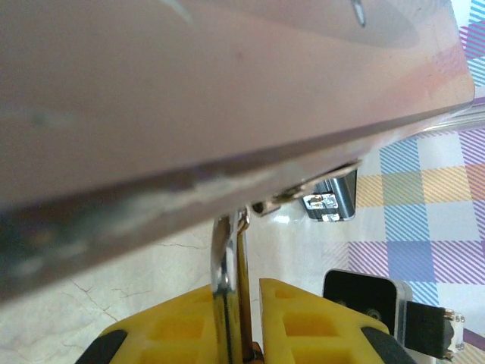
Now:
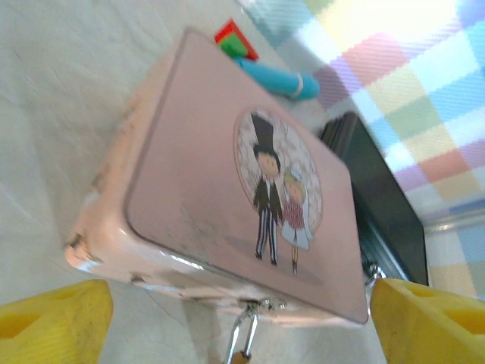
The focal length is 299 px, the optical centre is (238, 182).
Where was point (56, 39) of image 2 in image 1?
out of view
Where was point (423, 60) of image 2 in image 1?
out of view
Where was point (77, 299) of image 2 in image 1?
on the gripper
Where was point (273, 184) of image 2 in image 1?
out of view
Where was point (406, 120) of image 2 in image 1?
out of view
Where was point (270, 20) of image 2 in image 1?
out of view
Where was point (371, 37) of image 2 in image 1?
out of view
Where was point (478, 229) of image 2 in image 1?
[399, 142]
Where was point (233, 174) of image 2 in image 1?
out of view
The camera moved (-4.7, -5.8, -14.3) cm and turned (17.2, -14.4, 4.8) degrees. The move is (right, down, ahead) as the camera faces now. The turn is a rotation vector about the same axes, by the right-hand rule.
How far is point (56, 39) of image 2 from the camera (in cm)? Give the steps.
Same point in image 1: out of view, so can't triangulate
Depth by eye ~ 23.6 cm
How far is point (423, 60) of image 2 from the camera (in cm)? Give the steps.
Same point in image 1: out of view, so can't triangulate
Depth by eye ~ 53.8 cm
